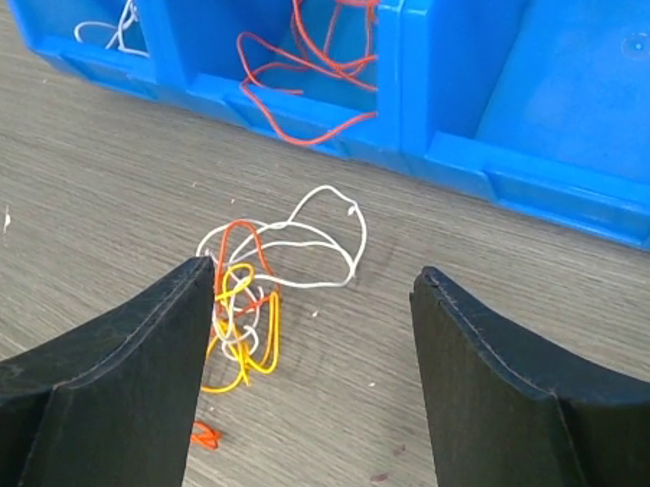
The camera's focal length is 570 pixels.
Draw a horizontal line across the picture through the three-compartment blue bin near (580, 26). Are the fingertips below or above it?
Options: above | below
below

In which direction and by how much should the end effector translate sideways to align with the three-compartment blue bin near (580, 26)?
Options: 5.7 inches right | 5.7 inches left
5.7 inches right

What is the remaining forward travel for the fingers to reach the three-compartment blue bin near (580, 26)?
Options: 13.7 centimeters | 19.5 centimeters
19.5 centimeters

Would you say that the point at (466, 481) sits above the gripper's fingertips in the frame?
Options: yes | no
no

